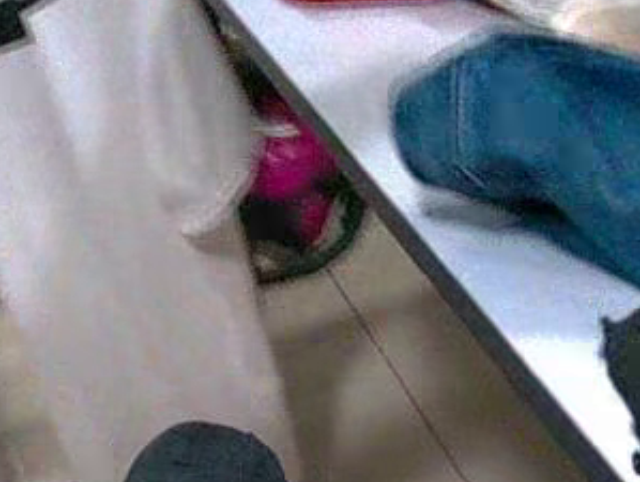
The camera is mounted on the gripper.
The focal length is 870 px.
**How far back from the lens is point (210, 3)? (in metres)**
That's 0.571 metres.

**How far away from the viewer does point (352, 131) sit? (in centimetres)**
40.8 centimetres or so.

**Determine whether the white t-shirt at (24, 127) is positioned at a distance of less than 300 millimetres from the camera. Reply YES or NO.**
NO

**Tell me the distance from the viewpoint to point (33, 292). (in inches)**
The camera is 32.0 inches from point (33, 292).

